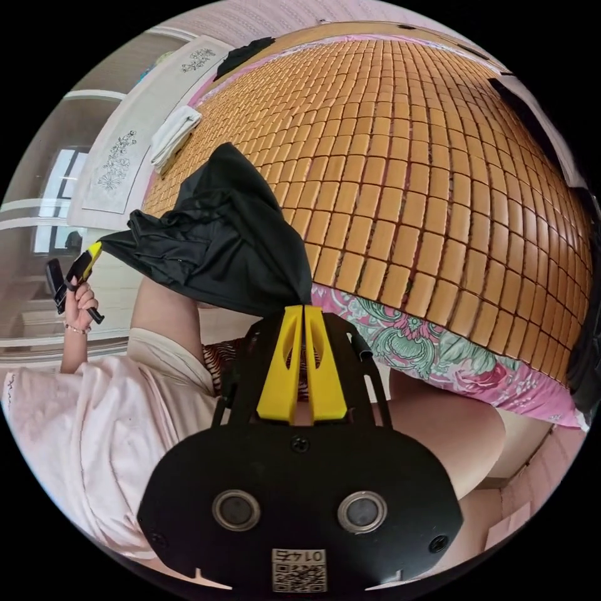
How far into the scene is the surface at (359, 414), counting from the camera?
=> 56 millimeters
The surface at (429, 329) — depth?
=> 141 millimeters
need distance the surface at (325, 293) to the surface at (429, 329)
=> 114 millimeters
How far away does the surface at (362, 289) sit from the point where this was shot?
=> 169 millimeters
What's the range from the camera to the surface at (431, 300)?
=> 135 millimeters
